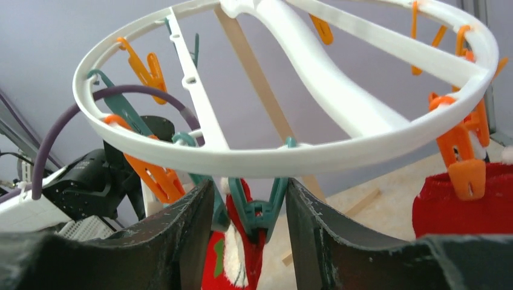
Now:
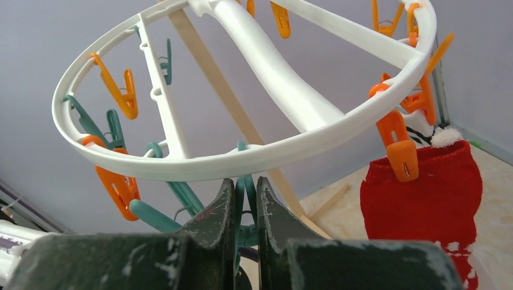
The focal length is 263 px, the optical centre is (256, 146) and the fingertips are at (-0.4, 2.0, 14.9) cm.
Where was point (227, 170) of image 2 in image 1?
[273, 166]
